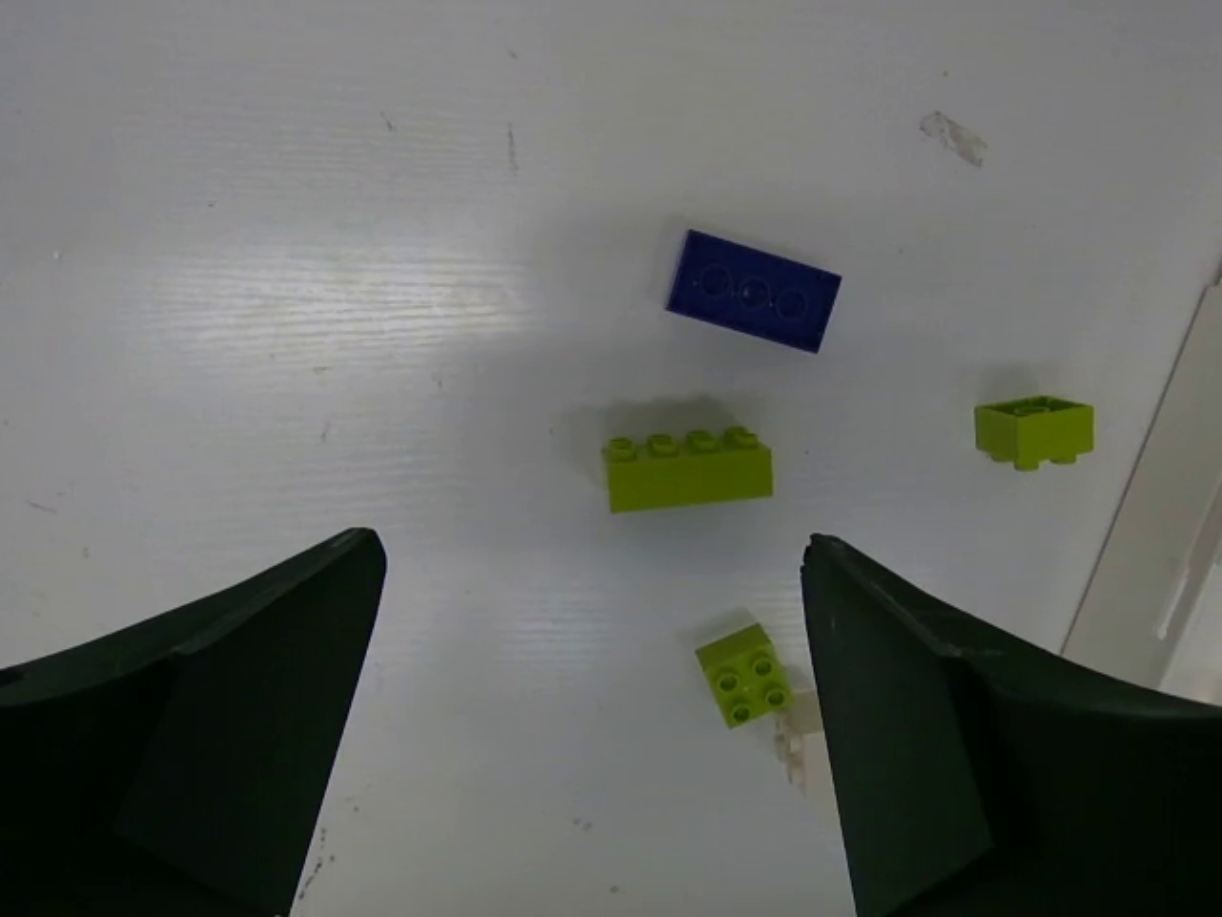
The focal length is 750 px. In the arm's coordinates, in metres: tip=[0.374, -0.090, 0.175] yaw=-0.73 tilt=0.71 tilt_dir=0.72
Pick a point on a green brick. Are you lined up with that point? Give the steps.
Green brick: at (745, 673)
Spot straight below the gripper: (556, 437)
Gap right in the picture ~ 0.079 m
Gap up in the picture ~ -0.099 m
Picture right, in the arm's axes = (cos(yaw), sin(yaw)) = (cos(-0.73), sin(-0.73)) = (0.745, -0.667)
Picture up, in the arm's axes = (-sin(yaw), cos(yaw)) = (0.667, 0.745)
Move = gap right * picture right + gap up * picture up = 0.079 * (0.745, -0.667) + (-0.099) * (0.667, 0.745) = (-0.007, -0.126) m
Goal = tip + move = (0.374, -0.090) + (-0.007, -0.126) = (0.367, -0.216) m
Length of the move = sqrt((-0.007)**2 + (-0.126)**2) = 0.126 m
Lined up (within 0.02 m)? 0.126 >= 0.02, so no
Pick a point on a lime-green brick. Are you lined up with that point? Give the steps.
Lime-green brick: at (663, 472)
Spot straight below the gripper: (556, 437)
Gap right in the picture ~ 0.040 m
Gap up in the picture ~ -0.010 m
Picture right, in the arm's axes = (cos(yaw), sin(yaw)) = (cos(-0.73), sin(-0.73)) = (0.745, -0.667)
Picture up, in the arm's axes = (-sin(yaw), cos(yaw)) = (0.667, 0.745)
Move = gap right * picture right + gap up * picture up = 0.040 * (0.745, -0.667) + (-0.010) * (0.667, 0.745) = (0.023, -0.034) m
Goal = tip + move = (0.374, -0.090) + (0.023, -0.034) = (0.397, -0.124) m
Length of the move = sqrt(0.023**2 + (-0.034)**2) = 0.041 m
Lined up (within 0.02 m)? 0.041 >= 0.02, so no
